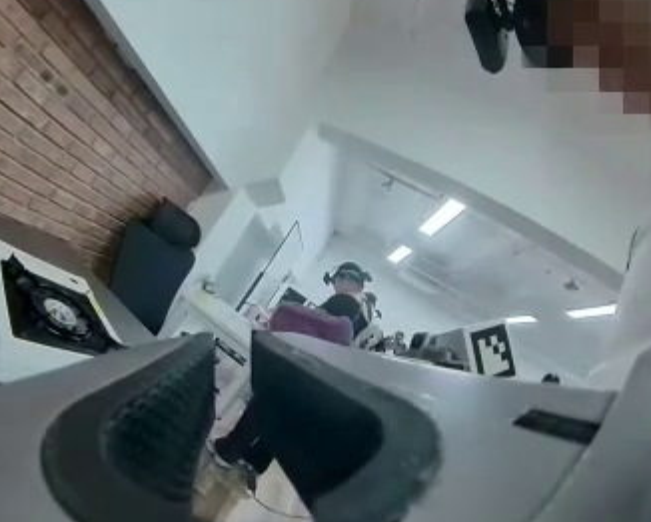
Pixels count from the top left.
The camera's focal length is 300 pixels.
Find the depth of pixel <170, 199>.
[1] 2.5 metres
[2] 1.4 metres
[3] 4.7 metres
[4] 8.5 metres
[2] 1.4 metres
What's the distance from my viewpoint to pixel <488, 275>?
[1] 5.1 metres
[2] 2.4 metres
[1] 5.1 metres
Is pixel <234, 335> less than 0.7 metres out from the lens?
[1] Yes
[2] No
[2] No
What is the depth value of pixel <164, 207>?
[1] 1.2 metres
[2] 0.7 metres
[1] 1.2 metres
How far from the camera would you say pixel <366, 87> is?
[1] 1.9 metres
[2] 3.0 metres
[1] 1.9 metres
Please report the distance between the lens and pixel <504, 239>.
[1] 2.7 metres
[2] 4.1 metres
[2] 4.1 metres
